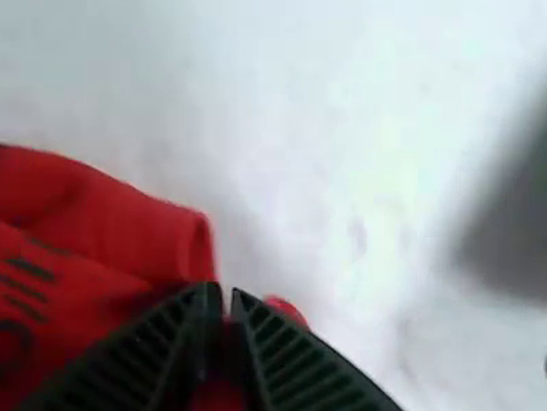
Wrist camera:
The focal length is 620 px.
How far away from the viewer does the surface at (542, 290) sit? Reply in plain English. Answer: The distance from the camera to the surface at (542, 290) is 6.7 inches.
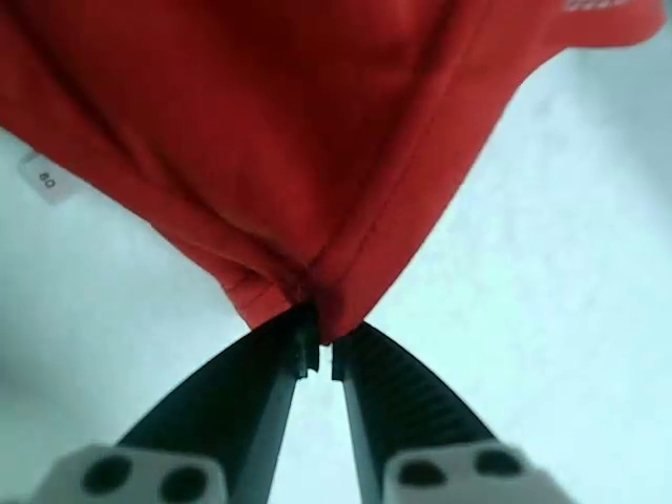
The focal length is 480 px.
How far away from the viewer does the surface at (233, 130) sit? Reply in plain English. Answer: The distance from the camera to the surface at (233, 130) is 5.1 inches.
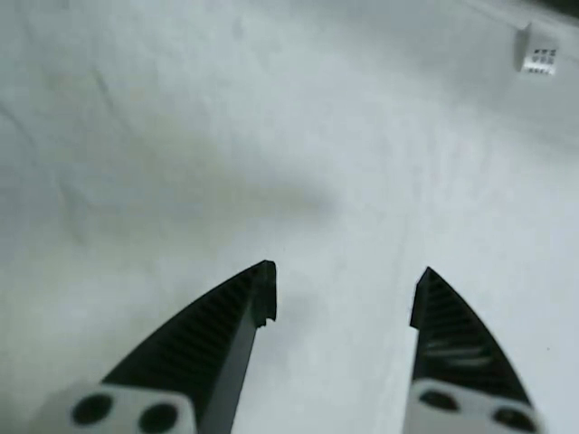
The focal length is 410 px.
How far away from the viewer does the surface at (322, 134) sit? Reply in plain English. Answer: The distance from the camera to the surface at (322, 134) is 6.2 inches.
